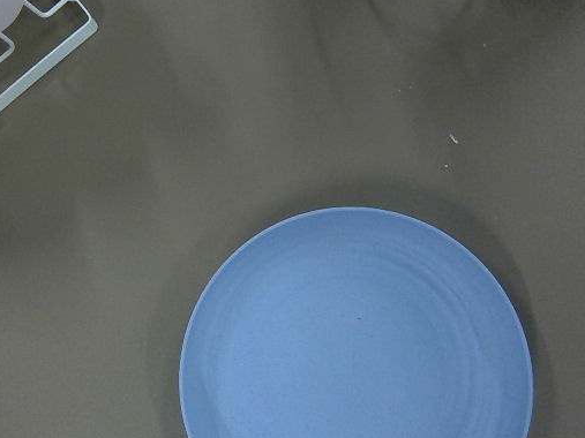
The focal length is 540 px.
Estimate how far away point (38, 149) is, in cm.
40.1
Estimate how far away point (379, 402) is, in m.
0.366
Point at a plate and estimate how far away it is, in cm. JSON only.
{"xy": [357, 369], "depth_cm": 36.9}
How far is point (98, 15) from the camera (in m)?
0.407
